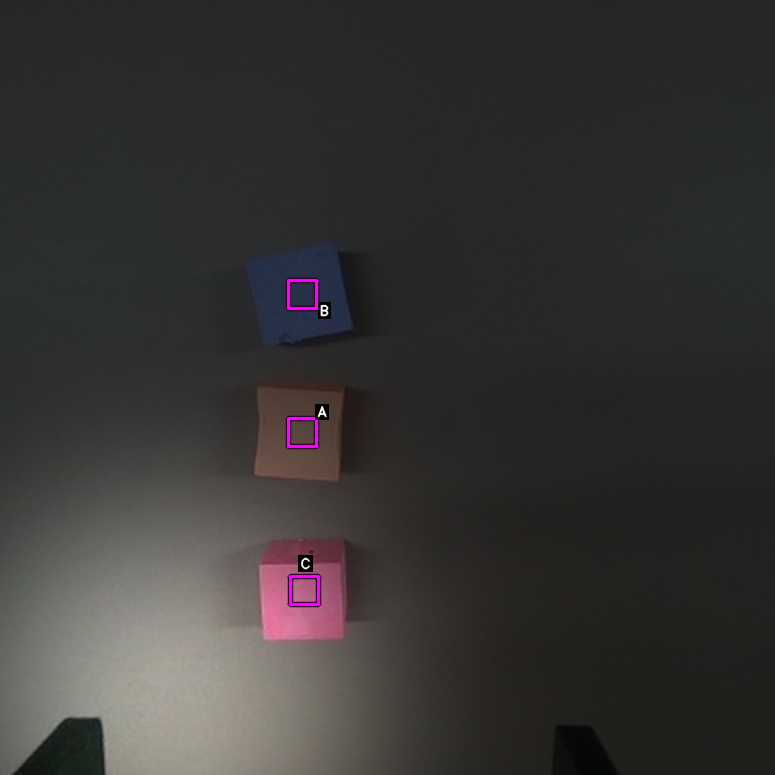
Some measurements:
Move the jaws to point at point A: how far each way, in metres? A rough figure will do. That's 0.04 metres to the left and 0.06 metres up.
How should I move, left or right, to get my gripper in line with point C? Left for point C.
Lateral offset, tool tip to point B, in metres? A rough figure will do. Should be 0.04 metres to the left.
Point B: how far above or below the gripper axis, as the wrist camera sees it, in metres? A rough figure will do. Just 0.16 metres up.
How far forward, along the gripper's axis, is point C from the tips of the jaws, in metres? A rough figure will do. Around 0.39 metres forward.
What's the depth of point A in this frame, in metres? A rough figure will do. Roughly 0.54 metres.
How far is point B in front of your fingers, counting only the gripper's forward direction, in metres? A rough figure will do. Still 0.37 metres.
